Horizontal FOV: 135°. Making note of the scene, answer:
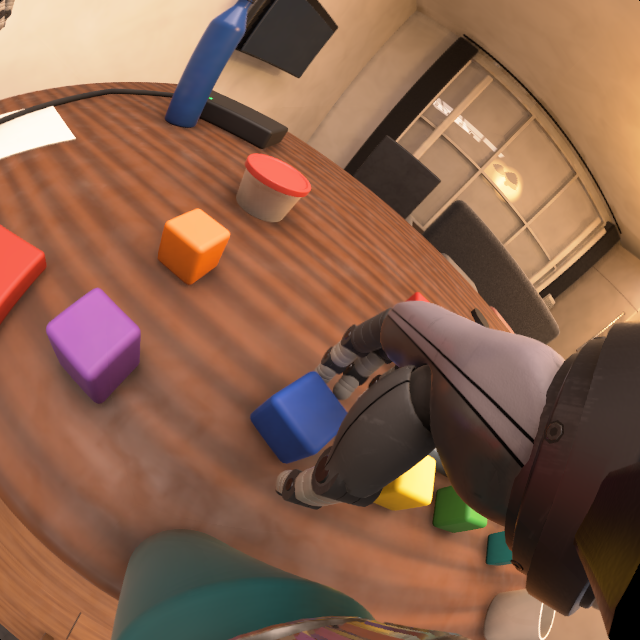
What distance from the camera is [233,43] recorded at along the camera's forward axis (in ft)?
0.91

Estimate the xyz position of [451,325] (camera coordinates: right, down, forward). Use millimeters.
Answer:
(41, 2, 78)

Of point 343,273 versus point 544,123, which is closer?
point 343,273

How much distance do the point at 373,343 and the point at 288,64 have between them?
1.90m

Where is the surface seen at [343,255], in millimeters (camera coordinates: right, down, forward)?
(35, -97, 400)

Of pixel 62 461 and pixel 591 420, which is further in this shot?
pixel 62 461

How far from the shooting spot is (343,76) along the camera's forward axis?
2214mm

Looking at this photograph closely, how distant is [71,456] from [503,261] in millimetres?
2793

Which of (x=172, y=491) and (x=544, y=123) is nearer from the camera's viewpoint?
(x=172, y=491)

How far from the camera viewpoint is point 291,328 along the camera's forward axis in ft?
0.83

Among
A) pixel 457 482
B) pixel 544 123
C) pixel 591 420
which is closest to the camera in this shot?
pixel 591 420

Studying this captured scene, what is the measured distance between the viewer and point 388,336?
0.11 meters

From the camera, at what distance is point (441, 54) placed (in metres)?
1.91

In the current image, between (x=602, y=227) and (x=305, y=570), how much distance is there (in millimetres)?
4651

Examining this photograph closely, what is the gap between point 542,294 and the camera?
9.859 feet

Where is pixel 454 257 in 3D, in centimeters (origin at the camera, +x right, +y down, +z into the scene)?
(124.2, -57.7, 225.8)

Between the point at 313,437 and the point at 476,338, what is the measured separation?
11.5 centimetres

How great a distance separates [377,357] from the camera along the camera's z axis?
17.7 centimetres

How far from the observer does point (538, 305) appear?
2.17 metres

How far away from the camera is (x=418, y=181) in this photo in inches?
51.76

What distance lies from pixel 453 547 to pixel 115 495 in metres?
0.31

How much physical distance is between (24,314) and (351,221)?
1.700 ft

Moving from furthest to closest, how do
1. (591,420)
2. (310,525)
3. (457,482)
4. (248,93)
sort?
(248,93)
(310,525)
(457,482)
(591,420)
